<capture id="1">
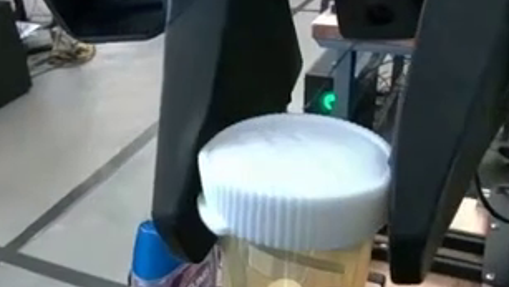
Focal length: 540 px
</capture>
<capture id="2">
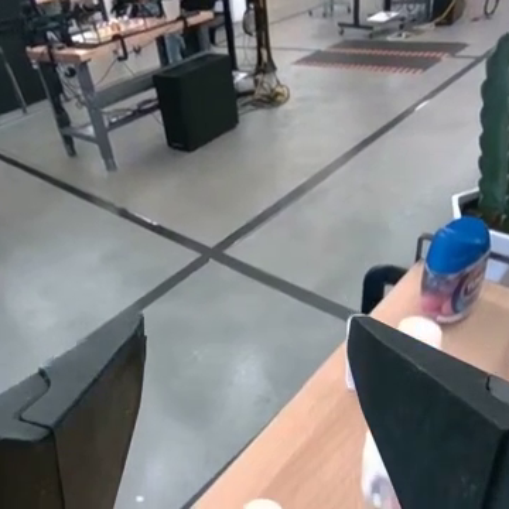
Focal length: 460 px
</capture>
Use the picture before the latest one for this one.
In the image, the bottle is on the left.
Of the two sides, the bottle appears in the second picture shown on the right.
